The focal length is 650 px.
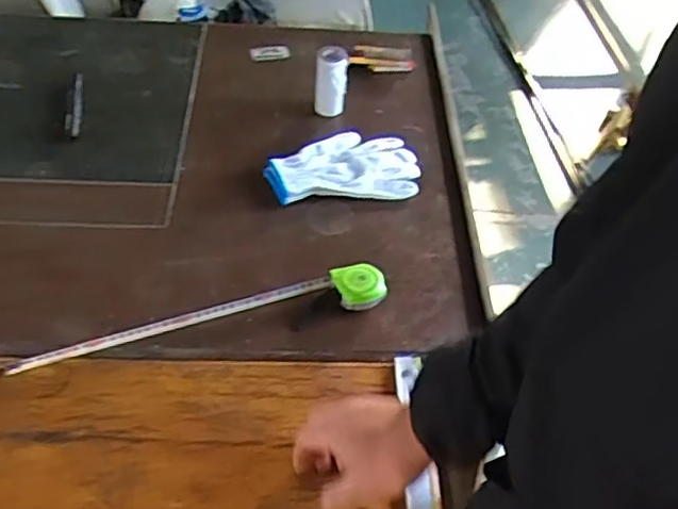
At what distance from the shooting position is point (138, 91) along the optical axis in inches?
41.24

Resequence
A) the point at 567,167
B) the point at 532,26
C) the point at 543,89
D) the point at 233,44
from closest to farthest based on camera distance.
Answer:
the point at 233,44, the point at 567,167, the point at 543,89, the point at 532,26

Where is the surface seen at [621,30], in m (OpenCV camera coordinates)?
(1.132, -0.899, 2.619)

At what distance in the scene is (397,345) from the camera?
78.0cm

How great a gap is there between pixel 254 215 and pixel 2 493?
442mm

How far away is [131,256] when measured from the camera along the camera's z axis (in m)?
0.827

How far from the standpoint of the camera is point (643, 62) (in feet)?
8.022

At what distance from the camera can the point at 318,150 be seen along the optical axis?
0.941m

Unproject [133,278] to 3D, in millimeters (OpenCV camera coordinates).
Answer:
(-254, 30, 808)

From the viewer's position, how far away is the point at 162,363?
0.744 metres

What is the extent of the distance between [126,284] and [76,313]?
68mm

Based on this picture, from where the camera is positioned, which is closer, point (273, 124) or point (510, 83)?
point (273, 124)

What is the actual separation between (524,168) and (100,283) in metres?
1.576

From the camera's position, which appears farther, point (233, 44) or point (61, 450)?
point (233, 44)

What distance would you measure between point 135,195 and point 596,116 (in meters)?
1.837

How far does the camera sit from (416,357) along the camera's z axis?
2.476ft

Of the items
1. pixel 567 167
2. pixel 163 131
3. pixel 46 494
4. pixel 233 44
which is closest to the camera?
pixel 46 494

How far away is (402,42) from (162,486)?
84.6cm

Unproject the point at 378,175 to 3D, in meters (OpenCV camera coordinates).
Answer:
(0.056, -0.113, 0.932)

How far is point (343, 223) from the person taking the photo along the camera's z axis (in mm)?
888

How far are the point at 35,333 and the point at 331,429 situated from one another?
1.209 feet

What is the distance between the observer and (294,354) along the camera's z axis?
76.2 cm

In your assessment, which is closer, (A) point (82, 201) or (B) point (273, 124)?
(A) point (82, 201)
